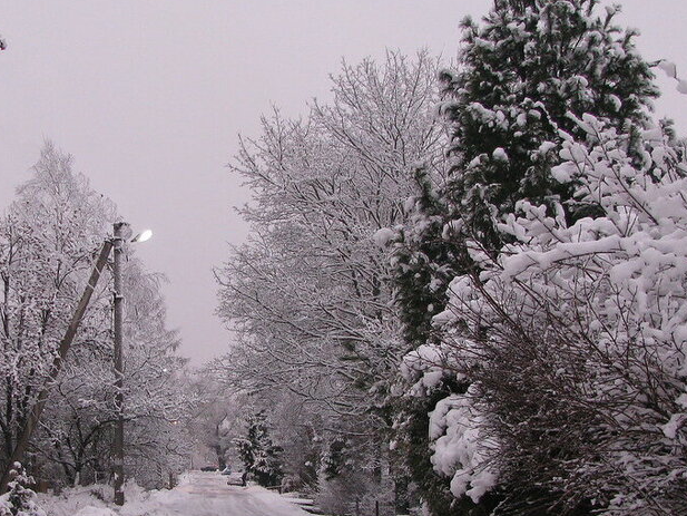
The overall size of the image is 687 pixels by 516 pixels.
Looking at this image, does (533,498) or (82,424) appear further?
(82,424)

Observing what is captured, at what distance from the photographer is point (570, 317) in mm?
5385

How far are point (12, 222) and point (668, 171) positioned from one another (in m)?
19.5

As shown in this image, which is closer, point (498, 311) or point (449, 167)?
point (498, 311)

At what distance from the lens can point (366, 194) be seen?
1979cm

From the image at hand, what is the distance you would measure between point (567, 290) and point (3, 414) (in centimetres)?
1965

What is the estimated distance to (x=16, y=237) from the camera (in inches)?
850

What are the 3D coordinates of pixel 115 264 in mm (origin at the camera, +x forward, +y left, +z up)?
(24210, 6498, -184)

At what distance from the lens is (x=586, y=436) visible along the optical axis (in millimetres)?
4819

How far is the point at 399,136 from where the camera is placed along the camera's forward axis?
19.7 m

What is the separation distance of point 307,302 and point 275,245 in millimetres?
2411

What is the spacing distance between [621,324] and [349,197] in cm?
1488

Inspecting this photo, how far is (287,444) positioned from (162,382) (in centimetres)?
1206

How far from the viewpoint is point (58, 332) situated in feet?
74.8

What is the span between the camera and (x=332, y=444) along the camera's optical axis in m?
32.7

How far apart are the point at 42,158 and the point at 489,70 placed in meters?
25.0

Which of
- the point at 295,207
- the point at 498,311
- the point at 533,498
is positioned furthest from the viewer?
the point at 295,207

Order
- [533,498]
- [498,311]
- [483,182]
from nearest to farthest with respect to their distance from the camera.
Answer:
[498,311] < [533,498] < [483,182]

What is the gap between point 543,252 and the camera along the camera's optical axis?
18.2ft

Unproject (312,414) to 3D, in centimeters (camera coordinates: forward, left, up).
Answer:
(2216, 81, -404)

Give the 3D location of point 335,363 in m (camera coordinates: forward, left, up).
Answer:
(19.41, 0.18, -2.39)

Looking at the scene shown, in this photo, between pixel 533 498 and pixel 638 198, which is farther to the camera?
pixel 533 498

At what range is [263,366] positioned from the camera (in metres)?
21.0
